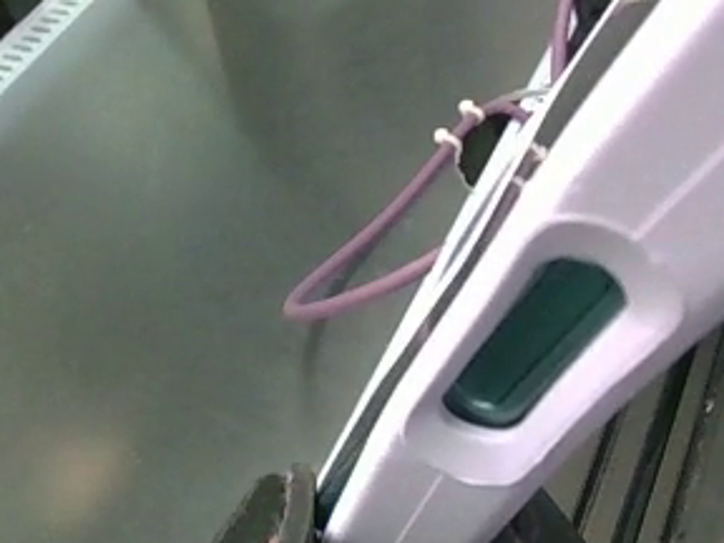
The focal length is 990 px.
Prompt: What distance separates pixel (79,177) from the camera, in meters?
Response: about 0.600 m

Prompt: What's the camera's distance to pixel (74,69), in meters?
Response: about 0.670 m

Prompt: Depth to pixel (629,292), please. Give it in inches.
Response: about 2.4 in

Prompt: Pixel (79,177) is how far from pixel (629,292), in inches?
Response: about 22.6 in

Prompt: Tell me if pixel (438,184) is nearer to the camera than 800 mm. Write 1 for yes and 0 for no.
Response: 1

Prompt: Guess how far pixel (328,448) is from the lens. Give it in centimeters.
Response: about 46.2 cm

